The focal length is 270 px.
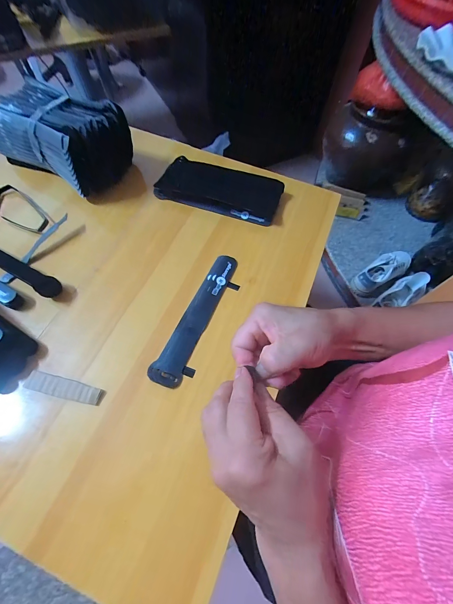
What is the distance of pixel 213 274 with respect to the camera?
0.382 metres

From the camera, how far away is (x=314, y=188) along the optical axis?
461 mm

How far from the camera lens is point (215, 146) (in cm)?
95.3

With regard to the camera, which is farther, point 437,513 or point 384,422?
point 384,422

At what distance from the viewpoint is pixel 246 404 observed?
0.193 meters

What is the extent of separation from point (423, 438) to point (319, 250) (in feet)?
1.005

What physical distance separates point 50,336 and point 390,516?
375 mm

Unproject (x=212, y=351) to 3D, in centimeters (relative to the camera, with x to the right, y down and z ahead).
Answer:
(-1.7, 6.1, 33.5)

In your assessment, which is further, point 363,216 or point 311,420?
point 363,216

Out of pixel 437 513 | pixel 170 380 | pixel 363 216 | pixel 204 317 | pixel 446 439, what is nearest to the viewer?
pixel 437 513

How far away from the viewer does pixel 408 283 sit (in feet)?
2.693

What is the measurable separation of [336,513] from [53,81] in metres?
1.886

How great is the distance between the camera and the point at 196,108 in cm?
118.3

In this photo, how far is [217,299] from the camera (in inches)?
14.48

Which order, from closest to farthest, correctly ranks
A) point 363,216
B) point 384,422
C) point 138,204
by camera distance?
point 384,422, point 138,204, point 363,216

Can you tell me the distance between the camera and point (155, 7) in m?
0.777

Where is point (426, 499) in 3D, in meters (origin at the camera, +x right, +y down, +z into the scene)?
(0.114, 0.113, 0.153)

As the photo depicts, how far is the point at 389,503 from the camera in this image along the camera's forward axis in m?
0.160

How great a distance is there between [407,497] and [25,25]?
1.379 metres

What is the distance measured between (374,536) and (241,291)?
0.276 meters

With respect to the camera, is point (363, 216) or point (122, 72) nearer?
point (363, 216)

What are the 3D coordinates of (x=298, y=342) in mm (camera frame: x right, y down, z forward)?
(59, 33, 220)

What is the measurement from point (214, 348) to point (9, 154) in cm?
49.1
